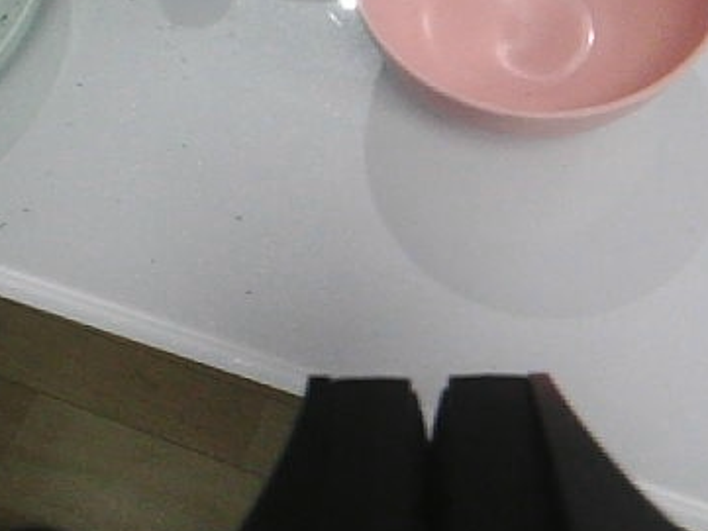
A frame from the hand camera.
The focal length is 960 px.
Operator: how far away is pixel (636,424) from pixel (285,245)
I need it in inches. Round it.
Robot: Approximately 5 in.
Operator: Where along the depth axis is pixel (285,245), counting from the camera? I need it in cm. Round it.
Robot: 36 cm from the camera.
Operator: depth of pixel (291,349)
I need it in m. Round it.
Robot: Somewhere near 0.35 m.
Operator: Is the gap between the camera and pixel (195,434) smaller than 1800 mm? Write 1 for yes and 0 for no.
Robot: 1
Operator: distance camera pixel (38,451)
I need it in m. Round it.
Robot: Roughly 1.14 m.
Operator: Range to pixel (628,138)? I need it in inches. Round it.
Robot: Roughly 14 in.
